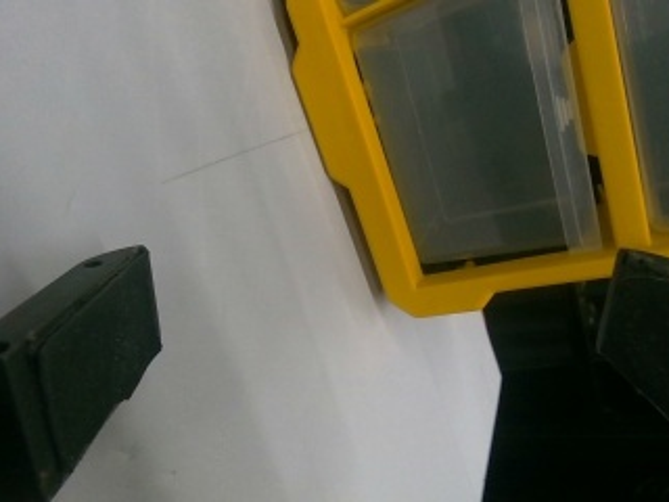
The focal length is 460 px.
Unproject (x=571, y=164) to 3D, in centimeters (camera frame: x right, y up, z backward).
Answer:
(9.0, 3.3, -17.0)

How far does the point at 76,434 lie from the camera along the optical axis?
0.217 feet

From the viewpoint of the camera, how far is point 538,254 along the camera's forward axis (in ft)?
0.642

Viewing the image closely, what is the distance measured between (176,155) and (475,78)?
4.74 inches

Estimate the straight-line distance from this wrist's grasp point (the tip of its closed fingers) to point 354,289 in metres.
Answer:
0.102

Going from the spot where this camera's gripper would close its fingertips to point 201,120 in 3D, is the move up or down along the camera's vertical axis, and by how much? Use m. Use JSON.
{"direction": "up", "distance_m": 0.048}

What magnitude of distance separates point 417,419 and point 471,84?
0.174m

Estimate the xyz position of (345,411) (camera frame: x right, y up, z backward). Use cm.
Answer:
(0.5, -6.7, -19.0)

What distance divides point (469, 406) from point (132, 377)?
29.9cm

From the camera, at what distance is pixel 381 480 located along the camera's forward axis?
8.09 inches

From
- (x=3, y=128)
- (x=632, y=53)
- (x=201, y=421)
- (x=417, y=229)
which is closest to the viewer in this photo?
(x=3, y=128)

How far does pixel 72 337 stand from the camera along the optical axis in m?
0.064

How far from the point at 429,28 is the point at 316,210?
87 millimetres

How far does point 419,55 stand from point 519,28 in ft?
0.128

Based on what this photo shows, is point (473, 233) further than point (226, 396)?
Yes

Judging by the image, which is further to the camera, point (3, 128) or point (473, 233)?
point (473, 233)

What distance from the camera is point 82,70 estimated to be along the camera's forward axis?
0.113 metres

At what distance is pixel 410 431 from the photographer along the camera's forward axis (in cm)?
24.0

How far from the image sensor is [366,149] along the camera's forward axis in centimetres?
19.6

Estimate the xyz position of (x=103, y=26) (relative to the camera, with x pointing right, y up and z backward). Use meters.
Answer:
(-0.061, 0.060, -0.120)

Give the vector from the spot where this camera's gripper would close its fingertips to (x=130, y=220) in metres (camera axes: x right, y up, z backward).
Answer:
(-0.063, 0.014, -0.005)

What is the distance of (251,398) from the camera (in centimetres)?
14.4

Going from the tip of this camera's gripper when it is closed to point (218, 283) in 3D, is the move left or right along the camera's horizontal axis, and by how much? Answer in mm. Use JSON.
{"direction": "left", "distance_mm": 46}

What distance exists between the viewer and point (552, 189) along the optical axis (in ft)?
0.600

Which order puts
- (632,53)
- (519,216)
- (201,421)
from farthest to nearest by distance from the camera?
1. (519,216)
2. (632,53)
3. (201,421)

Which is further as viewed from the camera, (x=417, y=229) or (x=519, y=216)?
(x=417, y=229)

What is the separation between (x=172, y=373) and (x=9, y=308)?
43 millimetres
